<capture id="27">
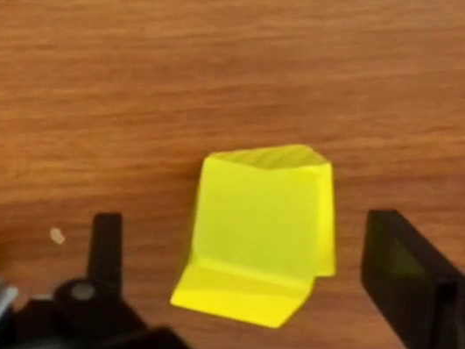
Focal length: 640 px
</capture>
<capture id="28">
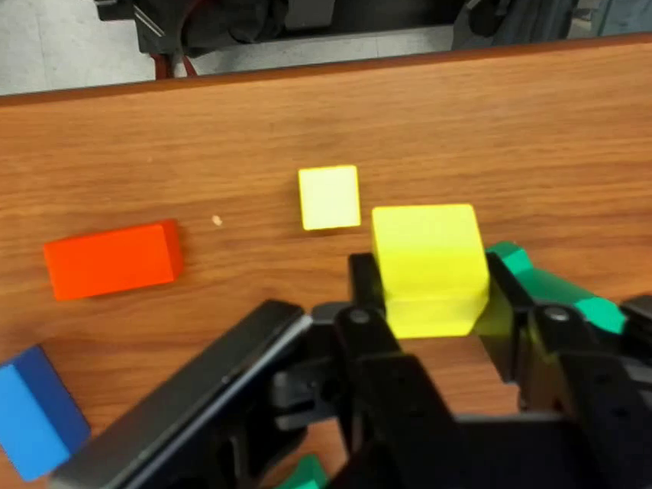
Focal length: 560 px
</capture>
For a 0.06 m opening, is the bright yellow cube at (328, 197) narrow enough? Yes
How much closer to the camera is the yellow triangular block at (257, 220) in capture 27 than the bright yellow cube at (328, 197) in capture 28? 0.116 m
